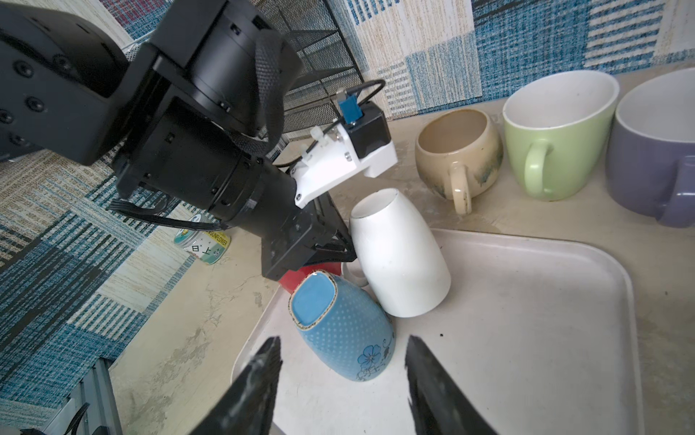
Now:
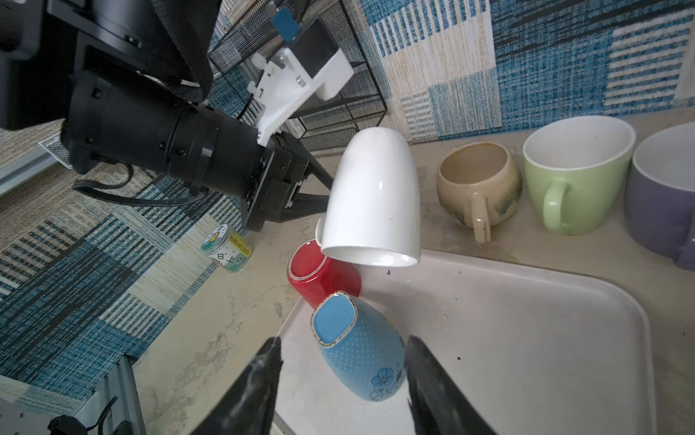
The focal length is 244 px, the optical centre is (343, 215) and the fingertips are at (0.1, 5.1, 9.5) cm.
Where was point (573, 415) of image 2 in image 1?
[558, 386]
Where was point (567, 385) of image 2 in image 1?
[551, 356]
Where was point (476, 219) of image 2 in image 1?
[456, 189]
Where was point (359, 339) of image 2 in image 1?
[341, 317]
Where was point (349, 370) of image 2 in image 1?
[332, 351]
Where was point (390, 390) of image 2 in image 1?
[378, 368]
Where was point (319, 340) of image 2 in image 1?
[298, 324]
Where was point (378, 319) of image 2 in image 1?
[360, 295]
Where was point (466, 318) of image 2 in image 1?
[450, 294]
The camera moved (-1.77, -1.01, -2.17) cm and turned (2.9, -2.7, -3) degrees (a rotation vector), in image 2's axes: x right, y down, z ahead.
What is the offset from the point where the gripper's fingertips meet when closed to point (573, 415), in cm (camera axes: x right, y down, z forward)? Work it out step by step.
In image 1: (558, 386)
Lens distortion: small
Without the rotation = (558, 386) rotated by (-2.9, 2.7, 3) degrees = (578, 426)
Shift in y = 426 - 415 = 11 px
Pixels from centre = 426 - 215 = 211 px
Depth = (focal length · move down - pixels from centre · move ahead) / shift = (244 · (-1.01) - 211 · (-2.17)) / 11 = (-246.44 - (-457.87)) / 11 = 211.43 / 11 = 19.2 cm
Right of the camera ≈ 18.2 cm
Down from the camera ≈ 14.7 cm
From the fingertips = (right, down, depth) - fingertips = (18.2, 14.7, 19.2) - (0.1, 5.1, 9.5) = (18.1, 9.6, 9.7) cm
Between the fingers? no
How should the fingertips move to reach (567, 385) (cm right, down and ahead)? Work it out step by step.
In image 1: (551, 356)
Lens distortion: small
Without the rotation = (551, 356) rotated by (-2.9, 2.7, 3) degrees = (571, 392)
Shift in y = 392 - 385 = 7 px, too small to triangulate
Estimated depth ≈ 20.9 cm
Right of the camera ≈ 19.3 cm
Down from the camera ≈ 13.6 cm
From the fingertips = (right, down, depth) - fingertips = (19.3, 13.6, 20.9) - (0.1, 5.1, 9.5) = (19.2, 8.5, 11.4) cm
Between the fingers? no
